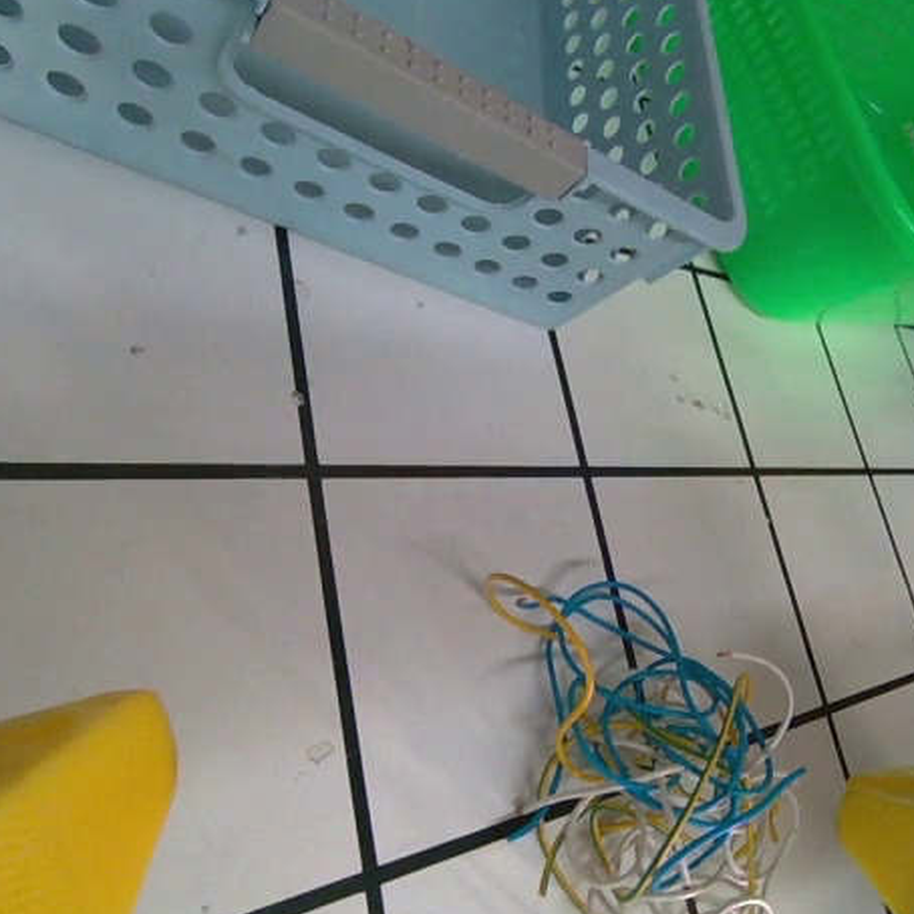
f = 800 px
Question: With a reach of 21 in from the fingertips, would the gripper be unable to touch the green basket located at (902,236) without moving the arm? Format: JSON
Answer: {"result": false}

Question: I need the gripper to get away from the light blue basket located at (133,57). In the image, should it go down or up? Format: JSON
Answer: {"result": "down"}

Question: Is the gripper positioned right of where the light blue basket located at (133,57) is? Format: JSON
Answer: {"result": true}

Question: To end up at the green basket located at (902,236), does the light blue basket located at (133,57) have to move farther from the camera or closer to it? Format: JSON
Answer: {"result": "farther"}

